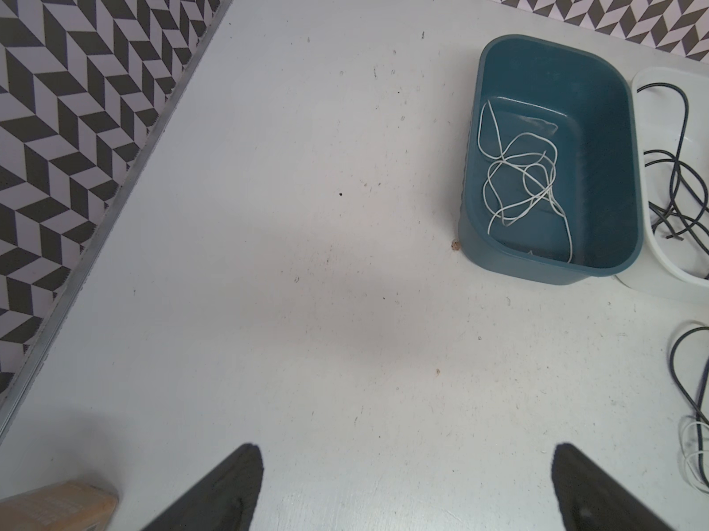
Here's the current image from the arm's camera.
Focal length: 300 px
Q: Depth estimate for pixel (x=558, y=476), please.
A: 77 mm
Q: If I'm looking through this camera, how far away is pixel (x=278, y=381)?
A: 263 mm
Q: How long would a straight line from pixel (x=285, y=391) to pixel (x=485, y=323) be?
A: 196 mm
